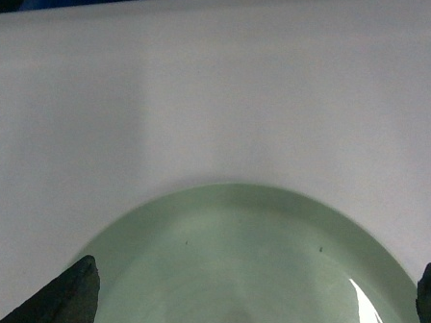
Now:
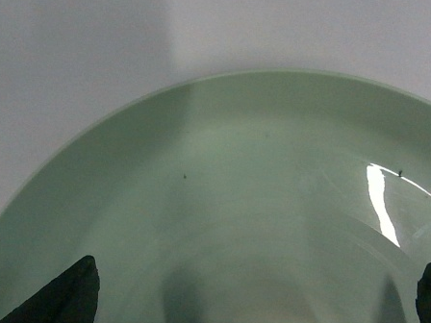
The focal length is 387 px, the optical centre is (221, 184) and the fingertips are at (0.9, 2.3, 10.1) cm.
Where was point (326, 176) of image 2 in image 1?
[275, 248]
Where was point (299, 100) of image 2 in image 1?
[259, 201]
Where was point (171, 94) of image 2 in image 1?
[180, 193]
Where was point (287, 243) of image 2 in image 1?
[247, 289]
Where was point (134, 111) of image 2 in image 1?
[156, 202]
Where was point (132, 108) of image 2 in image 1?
[155, 200]
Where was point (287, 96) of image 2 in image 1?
[252, 198]
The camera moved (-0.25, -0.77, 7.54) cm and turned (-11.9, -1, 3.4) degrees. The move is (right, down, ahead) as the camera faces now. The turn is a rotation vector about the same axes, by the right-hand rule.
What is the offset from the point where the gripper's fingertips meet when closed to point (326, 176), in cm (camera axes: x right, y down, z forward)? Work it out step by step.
Match in image 1: (275, 248)
Lens distortion: small
Corrected for the turn = (275, 248) rotated by (11.9, 1, -3.4) degrees = (283, 164)
Shift in x = 283 - 326 = -43 px
Pixels from centre = 283 - 221 = 62 px
Depth = (focal length * move right - pixels from centre * move ahead) / shift = (387 * (-0.25) - 62 * 7.54) / (-43) = (-96.75 - 467.48) / (-43) = -564.23 / (-43) = 13.1 cm
Right of the camera = (x - centre x) * depth / focal length = (326 - 221) * 13.1 / 387 = 3.6 cm
Down from the camera = (y - centre y) * depth / focal length = (176 - 184) * 13.1 / 387 = -0.3 cm
Offset = (right, down, depth) - fingertips = (3.6, -0.3, 13.1) - (0.9, 2.3, 10.1) = (2.7, -2.6, 3.0) cm
Would closing now pinch that exact spot? no
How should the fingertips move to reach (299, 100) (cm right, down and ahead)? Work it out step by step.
Match in image 1: (259, 201)
Lens distortion: small
Corrected for the turn = (259, 201) rotated by (11.9, 1, -3.4) degrees = (265, 117)
Shift in x = 265 - 299 = -34 px
Pixels from centre = 265 - 221 = 44 px
Depth = (focal length * move right - pixels from centre * move ahead) / shift = (387 * (-0.25) - 44 * 7.54) / (-34) = (-96.75 - 331.76) / (-34) = -428.51 / (-34) = 12.6 cm
Right of the camera = (x - centre x) * depth / focal length = (299 - 221) * 12.6 / 387 = 2.5 cm
Down from the camera = (y - centre y) * depth / focal length = (100 - 184) * 12.6 / 387 = -2.7 cm
Offset = (right, down, depth) - fingertips = (2.5, -2.7, 12.6) - (0.9, 2.3, 10.1) = (1.6, -5.0, 2.5) cm
Would closing now pinch that exact spot? no
